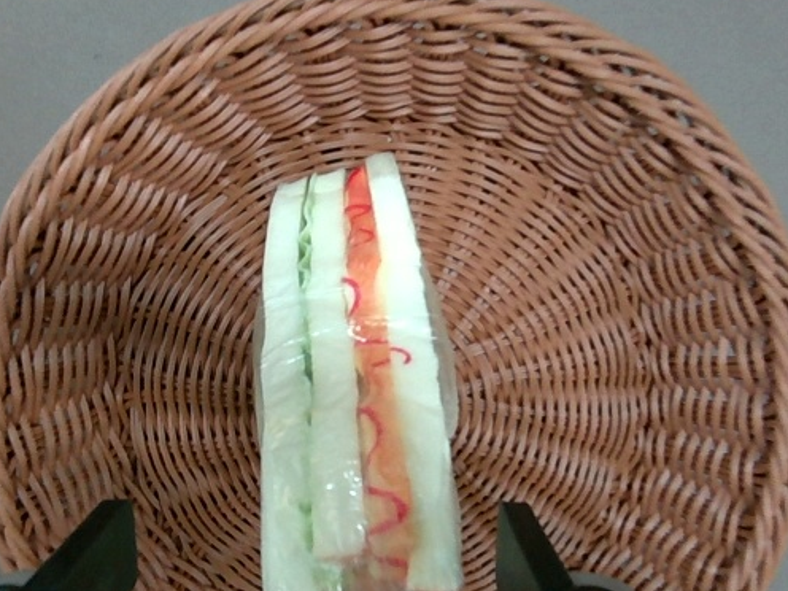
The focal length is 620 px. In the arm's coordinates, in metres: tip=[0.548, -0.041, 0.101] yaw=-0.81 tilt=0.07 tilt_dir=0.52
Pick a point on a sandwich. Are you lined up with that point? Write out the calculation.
Sandwich: at (353, 386)
Where the gripper would land: (320, 512)
Offset right in the picture ≈ 0.010 m
Offset up in the picture ≈ 0.033 m
Picture right, in the arm's axes = (cos(yaw), sin(yaw)) = (cos(-0.81), sin(-0.81)) = (0.689, -0.724)
Picture up, in the arm's axes = (-sin(yaw), cos(yaw)) = (0.724, 0.689)
Move = offset right × picture right + offset up × picture up = 0.010 × (0.689, -0.724) + 0.033 × (0.724, 0.689) = (0.031, 0.015) m
Goal = tip + move = (0.548, -0.041) + (0.031, 0.015) = (0.579, -0.026) m
Distance to move = √(0.031² + 0.015²) = 0.034 m
Lined up (within 0.02 m)? 0.034 ≥ 0.02, so no
